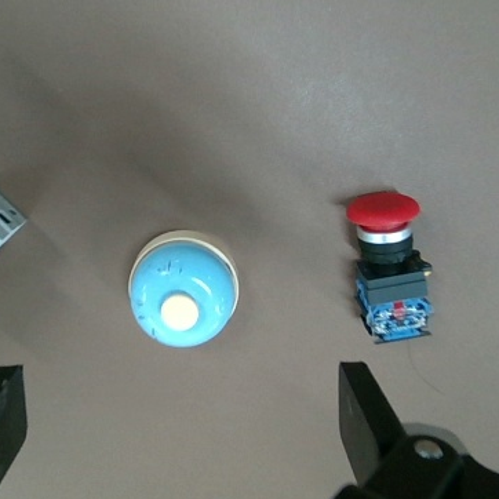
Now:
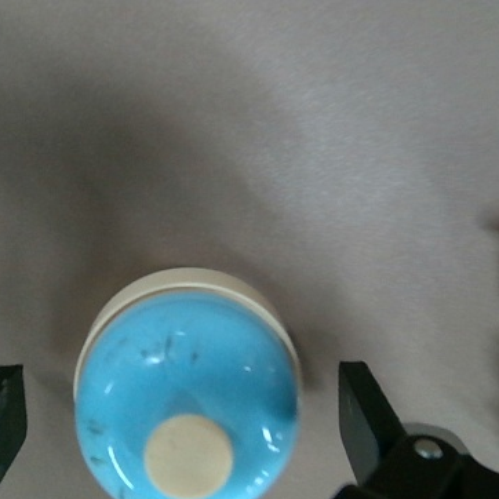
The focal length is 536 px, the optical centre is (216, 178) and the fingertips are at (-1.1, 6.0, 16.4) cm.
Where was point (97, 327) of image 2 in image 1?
[139, 258]
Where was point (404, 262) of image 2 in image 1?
[290, 222]
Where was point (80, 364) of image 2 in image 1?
[131, 276]
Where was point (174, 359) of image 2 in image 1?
[172, 272]
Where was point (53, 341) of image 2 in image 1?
[118, 265]
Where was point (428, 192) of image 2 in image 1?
[300, 186]
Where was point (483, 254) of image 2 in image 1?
[331, 216]
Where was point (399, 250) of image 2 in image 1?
[287, 215]
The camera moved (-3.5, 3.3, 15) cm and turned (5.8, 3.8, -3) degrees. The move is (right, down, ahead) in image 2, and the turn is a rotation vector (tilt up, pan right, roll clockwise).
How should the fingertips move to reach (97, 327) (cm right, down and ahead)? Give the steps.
Match in image 1: (139, 258)
Lens distortion: small, but the parallax is too slight for a reliable depth
Depth by eye ≈ 14.4 cm
Right of the camera = (x − centre x) × depth / focal length = (97 − 216) × 14.4 / 536 = -3.2 cm
Down from the camera = (y − centre y) × depth / focal length = (327 − 178) × 14.4 / 536 = 4.0 cm
Offset = (right, down, depth) − fingertips = (-3.2, 4.0, 14.4) − (-1.1, 6.0, 16.4) = (-2.1, -2.0, -2.0) cm
If I closed now, would that point be between the fingertips? no
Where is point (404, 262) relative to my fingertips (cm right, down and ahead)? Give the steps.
Match in image 1: (290, 222)
Lens distortion: small
Corrected for the turn = (290, 222) rotated by (-5.8, -3.8, 3) degrees = (251, 280)
Disparity in x = 251 − 404 = -153 px
Pixels from centre = 251 − 216 = 35 px
Depth = (focal length × move right − pixels from centre × move ahead) / disparity = (536 × (-3.5) − 35 × 15) / (-153) = (-1876 − 525) / (-153) = -2401 / (-153) = 15.7 cm
Right of the camera = (x − centre x) × depth / focal length = (404 − 216) × 15.7 / 536 = 5.5 cm
Down from the camera = (y − centre y) × depth / focal length = (262 − 178) × 15.7 / 536 = 2.5 cm
Offset = (right, down, depth) − fingertips = (5.5, 2.5, 15.7) − (-1.1, 6.0, 16.4) = (6.6, -3.5, -0.7) cm
If I closed now, would that point be between the fingertips? no
